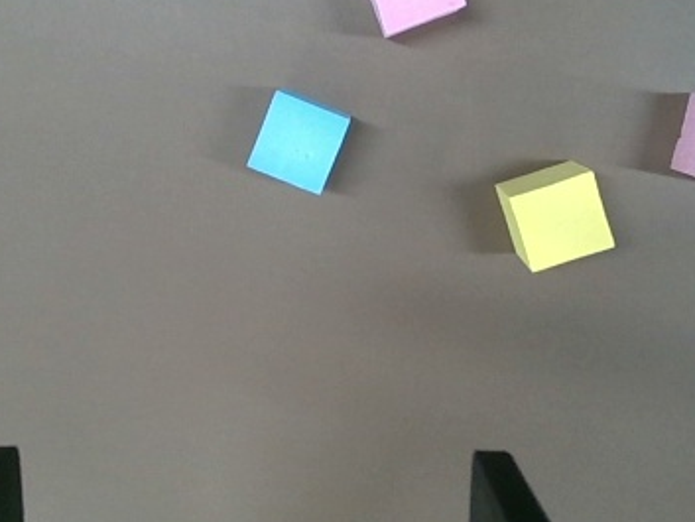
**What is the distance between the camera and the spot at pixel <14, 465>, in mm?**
150 mm.

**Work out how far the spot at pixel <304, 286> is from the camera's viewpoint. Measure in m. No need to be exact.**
0.65 m.

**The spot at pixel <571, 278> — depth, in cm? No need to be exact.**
64 cm.

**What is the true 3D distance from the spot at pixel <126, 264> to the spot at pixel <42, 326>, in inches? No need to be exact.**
4 in.

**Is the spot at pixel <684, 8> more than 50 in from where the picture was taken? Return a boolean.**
False

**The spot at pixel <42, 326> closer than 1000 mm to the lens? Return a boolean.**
True

